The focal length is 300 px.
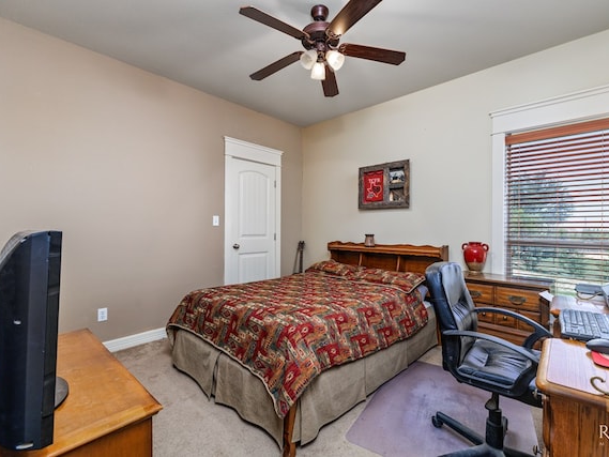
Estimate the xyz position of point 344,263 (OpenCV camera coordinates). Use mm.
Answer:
(537, 472, 4018)

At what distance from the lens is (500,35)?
2430 millimetres

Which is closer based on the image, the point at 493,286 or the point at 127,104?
the point at 493,286

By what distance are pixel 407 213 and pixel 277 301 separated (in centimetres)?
206

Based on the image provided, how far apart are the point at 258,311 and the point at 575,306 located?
177cm

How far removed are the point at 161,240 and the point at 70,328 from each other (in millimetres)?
1071

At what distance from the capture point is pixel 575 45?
247cm

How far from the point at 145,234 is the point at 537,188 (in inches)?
151

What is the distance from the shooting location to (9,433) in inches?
28.5

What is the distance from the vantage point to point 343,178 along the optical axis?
4.19 metres

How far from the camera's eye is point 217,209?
12.2 feet

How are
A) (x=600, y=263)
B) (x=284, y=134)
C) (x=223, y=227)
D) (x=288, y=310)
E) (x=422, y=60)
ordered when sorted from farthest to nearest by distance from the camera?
(x=284, y=134) → (x=223, y=227) → (x=422, y=60) → (x=600, y=263) → (x=288, y=310)

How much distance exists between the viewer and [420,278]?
288 cm

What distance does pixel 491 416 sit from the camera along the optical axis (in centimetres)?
149

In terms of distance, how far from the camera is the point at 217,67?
3.06 meters

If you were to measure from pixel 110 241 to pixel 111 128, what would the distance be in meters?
1.07

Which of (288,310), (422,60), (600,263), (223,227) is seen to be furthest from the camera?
(223,227)

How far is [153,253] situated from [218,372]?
1702 mm

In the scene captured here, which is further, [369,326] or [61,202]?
[61,202]

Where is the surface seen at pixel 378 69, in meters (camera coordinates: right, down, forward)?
(0.74, -1.58, 2.97)

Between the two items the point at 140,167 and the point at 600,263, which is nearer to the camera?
the point at 600,263

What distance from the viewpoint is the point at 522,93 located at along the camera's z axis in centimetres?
274

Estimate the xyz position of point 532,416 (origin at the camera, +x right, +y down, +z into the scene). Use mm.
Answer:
(1443, 1190, 1857)
